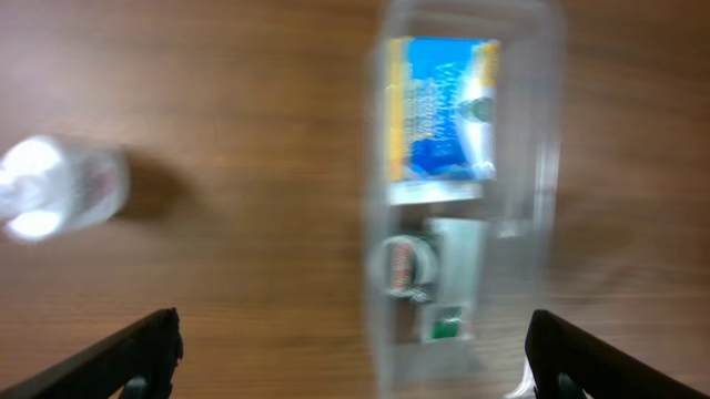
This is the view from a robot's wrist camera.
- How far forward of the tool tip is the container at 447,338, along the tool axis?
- ~188 millimeters
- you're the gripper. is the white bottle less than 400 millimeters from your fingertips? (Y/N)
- Y
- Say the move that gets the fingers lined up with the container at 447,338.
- right by 91 millimeters and down by 207 millimeters
